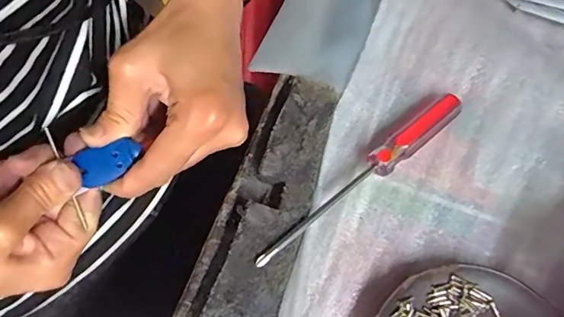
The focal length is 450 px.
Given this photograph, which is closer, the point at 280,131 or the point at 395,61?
the point at 280,131

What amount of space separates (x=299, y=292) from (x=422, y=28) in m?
0.218

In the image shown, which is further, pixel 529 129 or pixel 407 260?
pixel 529 129

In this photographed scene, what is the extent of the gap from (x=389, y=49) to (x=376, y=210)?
0.418ft

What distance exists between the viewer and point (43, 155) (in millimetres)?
248

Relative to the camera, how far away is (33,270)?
0.233 metres

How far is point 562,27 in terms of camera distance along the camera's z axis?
0.359 metres

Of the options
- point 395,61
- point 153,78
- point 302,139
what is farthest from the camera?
point 395,61

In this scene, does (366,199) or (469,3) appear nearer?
(366,199)

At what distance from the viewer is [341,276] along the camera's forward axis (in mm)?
271

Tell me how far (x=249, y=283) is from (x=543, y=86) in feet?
0.784

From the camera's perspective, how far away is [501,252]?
27.9cm

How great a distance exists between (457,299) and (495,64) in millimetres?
170

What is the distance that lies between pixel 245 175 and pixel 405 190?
106 mm

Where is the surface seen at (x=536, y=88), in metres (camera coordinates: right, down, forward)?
(0.176, -0.049, 0.310)

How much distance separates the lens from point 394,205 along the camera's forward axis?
0.955 ft

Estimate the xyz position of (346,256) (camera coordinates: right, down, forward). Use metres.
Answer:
(0.040, 0.060, 0.276)

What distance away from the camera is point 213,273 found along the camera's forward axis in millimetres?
268

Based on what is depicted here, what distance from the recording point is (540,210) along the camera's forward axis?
285 millimetres

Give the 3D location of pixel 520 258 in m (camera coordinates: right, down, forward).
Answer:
(0.145, 0.061, 0.274)

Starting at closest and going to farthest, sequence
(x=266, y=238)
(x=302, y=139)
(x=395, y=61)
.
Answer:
(x=266, y=238)
(x=302, y=139)
(x=395, y=61)

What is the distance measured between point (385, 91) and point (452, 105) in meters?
0.047

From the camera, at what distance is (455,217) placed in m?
0.291
